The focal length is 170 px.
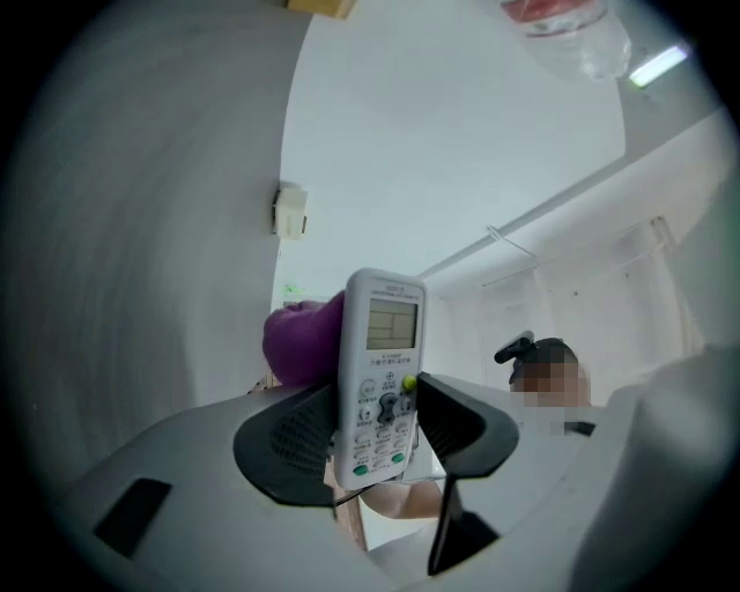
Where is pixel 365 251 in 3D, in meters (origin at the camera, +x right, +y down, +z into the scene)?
(-0.047, -0.319, 1.265)

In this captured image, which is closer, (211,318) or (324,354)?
(324,354)

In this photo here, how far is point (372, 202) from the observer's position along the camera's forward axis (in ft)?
2.661

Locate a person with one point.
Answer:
(554, 350)

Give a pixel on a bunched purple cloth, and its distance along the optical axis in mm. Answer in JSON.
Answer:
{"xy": [298, 341], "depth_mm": 85}

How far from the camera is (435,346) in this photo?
2.427 m

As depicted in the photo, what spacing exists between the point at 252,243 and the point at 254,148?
0.807 feet

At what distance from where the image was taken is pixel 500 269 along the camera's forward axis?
1.627 metres

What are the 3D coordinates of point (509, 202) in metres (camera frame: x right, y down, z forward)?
(0.773, -0.518, 0.769)

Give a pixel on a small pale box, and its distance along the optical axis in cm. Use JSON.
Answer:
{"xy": [289, 212], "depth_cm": 62.3}

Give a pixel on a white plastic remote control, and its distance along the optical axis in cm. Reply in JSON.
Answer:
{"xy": [384, 363], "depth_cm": 8.4}

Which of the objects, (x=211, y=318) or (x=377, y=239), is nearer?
(x=211, y=318)

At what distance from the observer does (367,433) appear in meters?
0.075

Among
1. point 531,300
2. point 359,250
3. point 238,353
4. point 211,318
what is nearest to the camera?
point 211,318

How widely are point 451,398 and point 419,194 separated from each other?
0.902 m

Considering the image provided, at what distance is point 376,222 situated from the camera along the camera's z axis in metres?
0.961

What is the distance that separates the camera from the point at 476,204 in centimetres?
81.0

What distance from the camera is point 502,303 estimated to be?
192.8 cm

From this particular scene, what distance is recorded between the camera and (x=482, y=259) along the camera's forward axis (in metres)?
1.402

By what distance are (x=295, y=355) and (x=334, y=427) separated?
0.044 metres

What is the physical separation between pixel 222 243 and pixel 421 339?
0.332 meters
